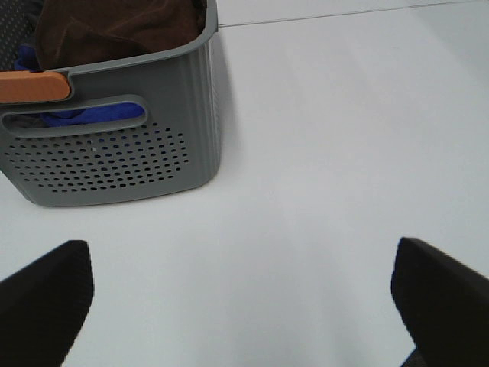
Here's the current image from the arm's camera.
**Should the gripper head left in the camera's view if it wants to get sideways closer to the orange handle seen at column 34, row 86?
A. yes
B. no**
A

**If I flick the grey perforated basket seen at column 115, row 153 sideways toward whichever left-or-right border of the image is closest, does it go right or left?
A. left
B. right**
A

